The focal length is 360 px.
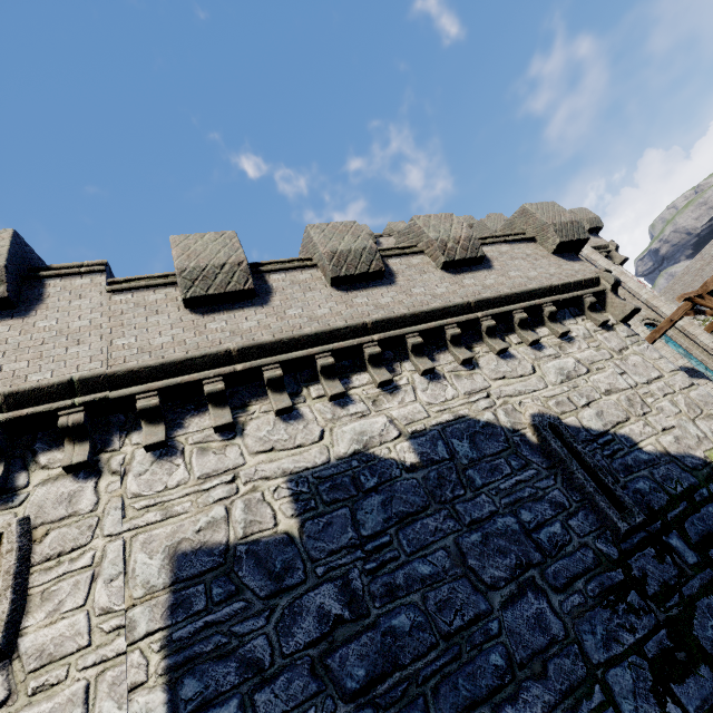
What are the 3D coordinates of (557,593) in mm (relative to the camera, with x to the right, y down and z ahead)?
(2842, 3346, 5039)

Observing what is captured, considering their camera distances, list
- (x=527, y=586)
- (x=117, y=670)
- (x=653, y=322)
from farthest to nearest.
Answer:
(x=653, y=322), (x=527, y=586), (x=117, y=670)

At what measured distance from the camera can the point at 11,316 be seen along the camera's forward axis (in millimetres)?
6121

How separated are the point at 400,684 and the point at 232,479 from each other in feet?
10.9

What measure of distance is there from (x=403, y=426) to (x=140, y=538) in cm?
426

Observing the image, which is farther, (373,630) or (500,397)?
(500,397)

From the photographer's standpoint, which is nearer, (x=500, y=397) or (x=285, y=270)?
(x=500, y=397)

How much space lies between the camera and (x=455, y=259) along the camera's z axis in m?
9.00

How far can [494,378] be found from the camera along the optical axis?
7.57m

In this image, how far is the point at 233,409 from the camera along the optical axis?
6.18 meters

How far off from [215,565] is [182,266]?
5.22m

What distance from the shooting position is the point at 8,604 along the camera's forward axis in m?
3.99

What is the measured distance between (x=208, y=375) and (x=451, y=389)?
459 cm

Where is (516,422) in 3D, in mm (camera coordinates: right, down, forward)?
(3090, 1281, 6891)

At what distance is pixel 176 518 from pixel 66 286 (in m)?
5.01

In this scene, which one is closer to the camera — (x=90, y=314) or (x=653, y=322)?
(x=90, y=314)

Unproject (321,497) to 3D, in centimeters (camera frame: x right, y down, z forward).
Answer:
(-53, 214, 543)

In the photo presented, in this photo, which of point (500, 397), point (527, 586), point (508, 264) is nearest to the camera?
point (527, 586)

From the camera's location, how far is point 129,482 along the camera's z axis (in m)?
5.16

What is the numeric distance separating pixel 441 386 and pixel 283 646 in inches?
192

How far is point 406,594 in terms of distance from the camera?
4.76m

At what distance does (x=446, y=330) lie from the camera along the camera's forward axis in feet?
25.7

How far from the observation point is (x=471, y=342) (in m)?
8.20
